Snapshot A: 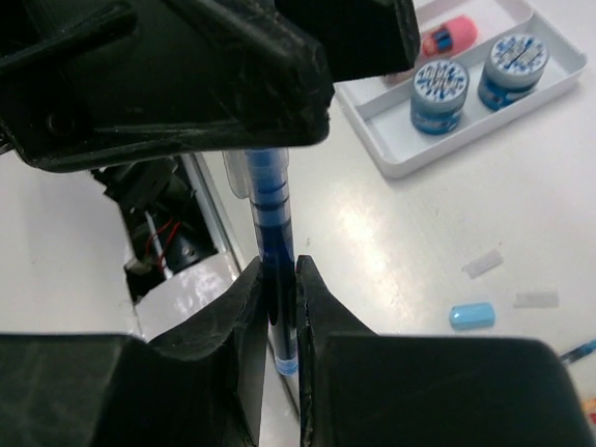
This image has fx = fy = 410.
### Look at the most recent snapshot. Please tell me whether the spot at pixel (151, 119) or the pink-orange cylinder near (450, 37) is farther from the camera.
the pink-orange cylinder near (450, 37)

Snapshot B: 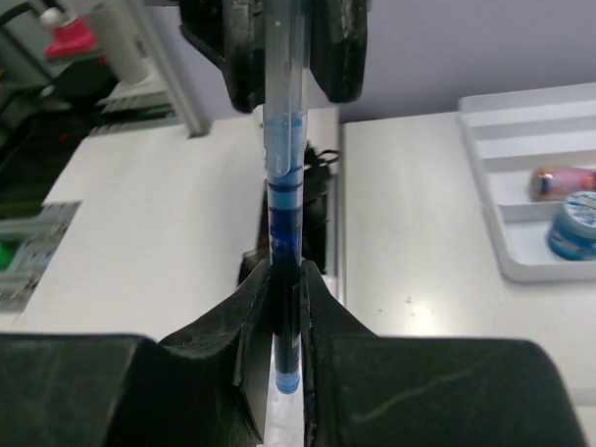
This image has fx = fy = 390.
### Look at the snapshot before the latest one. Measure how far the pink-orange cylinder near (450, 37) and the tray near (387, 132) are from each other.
14.4 cm

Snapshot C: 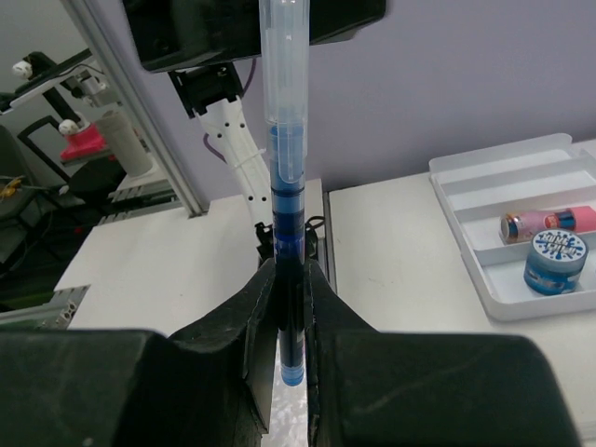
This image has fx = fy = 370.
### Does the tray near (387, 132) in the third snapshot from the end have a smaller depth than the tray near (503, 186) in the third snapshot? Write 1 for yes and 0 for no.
1

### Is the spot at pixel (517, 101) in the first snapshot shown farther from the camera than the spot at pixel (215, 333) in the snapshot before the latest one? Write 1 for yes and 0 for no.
1

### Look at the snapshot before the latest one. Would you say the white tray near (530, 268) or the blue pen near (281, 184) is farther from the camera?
the white tray

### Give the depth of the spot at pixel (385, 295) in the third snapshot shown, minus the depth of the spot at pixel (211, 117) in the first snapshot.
48.4 cm

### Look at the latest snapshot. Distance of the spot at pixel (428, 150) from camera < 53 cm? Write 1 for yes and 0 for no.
0

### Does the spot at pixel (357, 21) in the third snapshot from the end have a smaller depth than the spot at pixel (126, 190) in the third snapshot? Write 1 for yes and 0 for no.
1

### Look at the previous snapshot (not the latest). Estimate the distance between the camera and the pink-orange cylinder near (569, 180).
52.1 cm

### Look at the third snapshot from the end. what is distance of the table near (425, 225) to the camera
48.5 cm

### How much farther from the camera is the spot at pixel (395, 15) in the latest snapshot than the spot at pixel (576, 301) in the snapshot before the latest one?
15.9 cm

